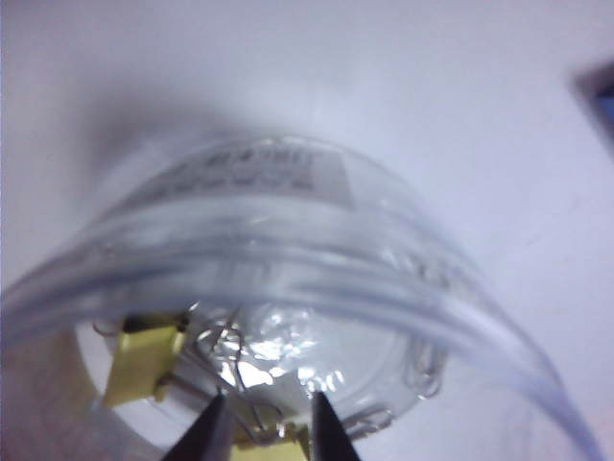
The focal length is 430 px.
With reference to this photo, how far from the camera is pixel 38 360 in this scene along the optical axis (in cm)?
13.1

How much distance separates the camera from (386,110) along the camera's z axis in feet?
0.317

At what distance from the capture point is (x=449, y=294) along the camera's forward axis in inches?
4.84

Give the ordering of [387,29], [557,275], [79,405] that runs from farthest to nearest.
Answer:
[79,405], [557,275], [387,29]

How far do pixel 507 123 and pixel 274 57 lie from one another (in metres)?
0.054

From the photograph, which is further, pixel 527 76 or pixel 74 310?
pixel 74 310

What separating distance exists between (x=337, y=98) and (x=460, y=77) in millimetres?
27

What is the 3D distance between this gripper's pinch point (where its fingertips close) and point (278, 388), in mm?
40

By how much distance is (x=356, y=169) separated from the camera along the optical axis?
11.6 cm

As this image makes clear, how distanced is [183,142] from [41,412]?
10.2 cm

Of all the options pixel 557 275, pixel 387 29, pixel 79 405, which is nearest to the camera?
pixel 387 29

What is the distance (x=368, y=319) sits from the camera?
12.6cm

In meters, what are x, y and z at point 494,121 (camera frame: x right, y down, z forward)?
(0.040, -0.025, 0.098)

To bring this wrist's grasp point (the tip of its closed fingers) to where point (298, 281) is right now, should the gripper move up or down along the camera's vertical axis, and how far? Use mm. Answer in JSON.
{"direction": "up", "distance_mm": 24}

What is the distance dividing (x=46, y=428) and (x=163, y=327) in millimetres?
61

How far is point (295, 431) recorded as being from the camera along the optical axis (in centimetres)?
13.8

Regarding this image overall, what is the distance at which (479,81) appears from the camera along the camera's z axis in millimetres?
95

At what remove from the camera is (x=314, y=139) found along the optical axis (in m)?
0.099

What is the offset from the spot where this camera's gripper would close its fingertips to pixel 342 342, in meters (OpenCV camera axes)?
(0.017, -0.005, 0.034)

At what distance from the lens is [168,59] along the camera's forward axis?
9.2 cm

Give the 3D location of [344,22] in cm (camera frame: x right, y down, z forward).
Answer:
(0.6, -4.3, 9.0)

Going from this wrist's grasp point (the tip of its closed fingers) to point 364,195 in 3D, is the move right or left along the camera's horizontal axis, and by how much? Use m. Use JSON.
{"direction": "right", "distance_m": 0.023}

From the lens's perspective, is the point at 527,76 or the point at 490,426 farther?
the point at 490,426

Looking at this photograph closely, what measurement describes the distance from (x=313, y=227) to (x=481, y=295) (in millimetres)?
50

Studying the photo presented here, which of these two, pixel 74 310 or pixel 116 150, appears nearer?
pixel 116 150

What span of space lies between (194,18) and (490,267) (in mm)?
91

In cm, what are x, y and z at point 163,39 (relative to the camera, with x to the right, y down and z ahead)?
(-3.2, -4.0, 9.1)
